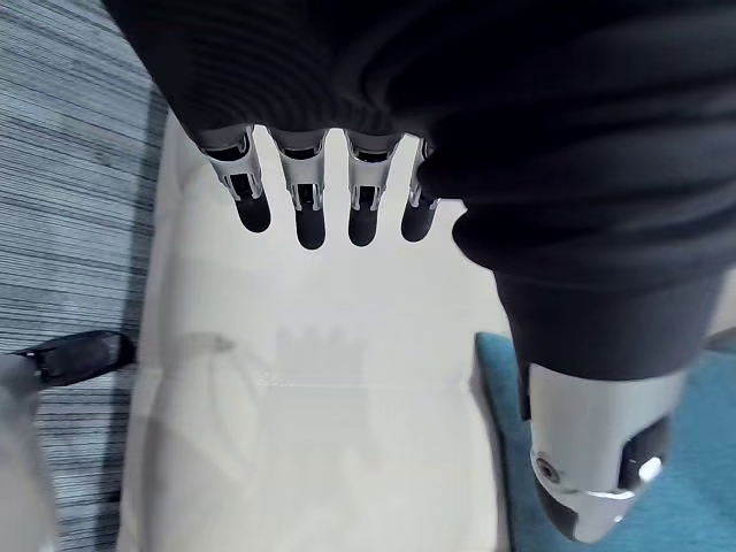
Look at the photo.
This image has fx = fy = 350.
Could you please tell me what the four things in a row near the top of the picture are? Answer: Robotic fingers
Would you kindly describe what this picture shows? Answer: A robotic hand with silver and black fingers and a black covering reaches over a smooth white surface, with grey striped material on the left and blue material at the lower right.
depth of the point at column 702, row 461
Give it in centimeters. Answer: 36.4 cm.
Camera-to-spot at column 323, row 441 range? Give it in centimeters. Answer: 29.2 cm.
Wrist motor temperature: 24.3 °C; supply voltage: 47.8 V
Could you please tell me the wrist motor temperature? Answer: 24.3 °C
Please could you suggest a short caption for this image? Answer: Robotic hand above a white surface
